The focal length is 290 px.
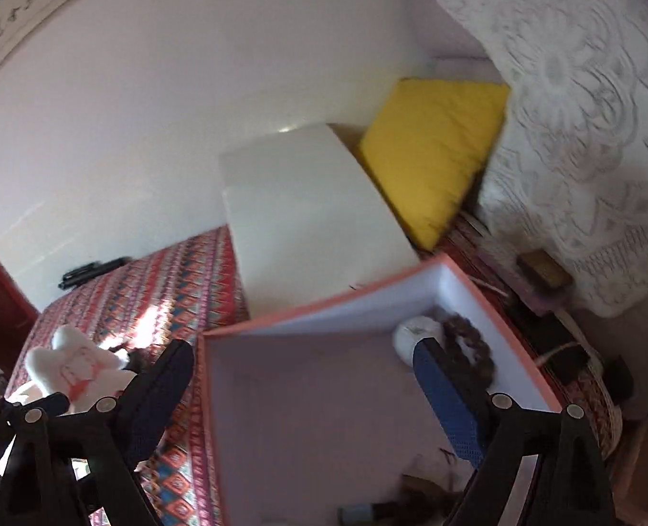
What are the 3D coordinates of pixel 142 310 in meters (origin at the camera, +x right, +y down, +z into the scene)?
(-0.403, 0.108, 0.557)

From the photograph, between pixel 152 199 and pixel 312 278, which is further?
pixel 152 199

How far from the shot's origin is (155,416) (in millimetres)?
72

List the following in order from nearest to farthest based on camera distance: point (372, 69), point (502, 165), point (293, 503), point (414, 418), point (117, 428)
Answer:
point (117, 428) < point (293, 503) < point (414, 418) < point (502, 165) < point (372, 69)

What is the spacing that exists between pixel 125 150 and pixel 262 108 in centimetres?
40.3

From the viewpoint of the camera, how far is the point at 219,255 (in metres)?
0.652

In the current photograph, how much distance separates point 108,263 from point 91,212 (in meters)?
0.195

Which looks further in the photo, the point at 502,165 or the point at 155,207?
the point at 155,207

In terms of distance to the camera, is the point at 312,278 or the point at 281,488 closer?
the point at 281,488

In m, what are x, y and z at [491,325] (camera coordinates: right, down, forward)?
(0.181, 0.067, 0.275)

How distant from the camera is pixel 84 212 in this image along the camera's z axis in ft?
2.240

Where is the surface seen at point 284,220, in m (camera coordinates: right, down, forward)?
(-0.076, -0.083, 0.559)

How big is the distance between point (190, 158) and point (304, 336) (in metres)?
0.621

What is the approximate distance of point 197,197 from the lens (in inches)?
30.80

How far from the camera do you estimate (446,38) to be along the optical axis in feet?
1.589

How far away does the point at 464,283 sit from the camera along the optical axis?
31.7 cm

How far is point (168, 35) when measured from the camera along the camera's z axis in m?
0.488

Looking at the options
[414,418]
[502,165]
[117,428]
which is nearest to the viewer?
[117,428]

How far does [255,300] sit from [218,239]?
29.9 centimetres

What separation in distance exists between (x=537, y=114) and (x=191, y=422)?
0.716m

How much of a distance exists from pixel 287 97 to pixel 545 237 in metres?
0.686

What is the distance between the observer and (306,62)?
2.089 feet

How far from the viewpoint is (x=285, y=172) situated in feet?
2.083
